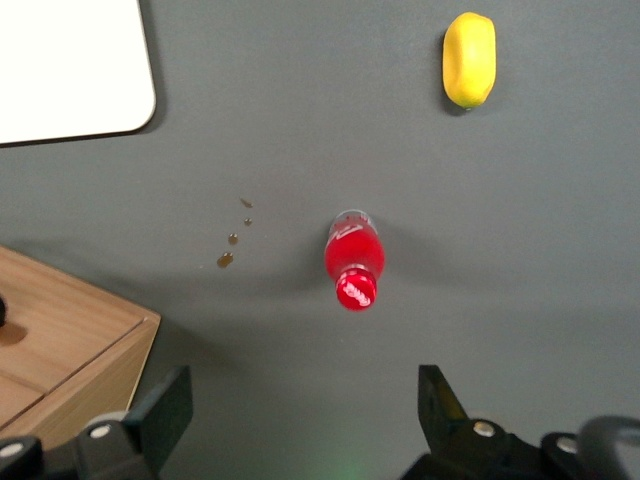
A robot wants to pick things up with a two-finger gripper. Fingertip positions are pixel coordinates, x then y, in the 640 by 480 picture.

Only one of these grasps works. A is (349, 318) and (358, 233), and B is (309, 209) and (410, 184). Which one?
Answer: A

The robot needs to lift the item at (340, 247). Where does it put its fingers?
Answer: [[306, 281], [401, 255]]

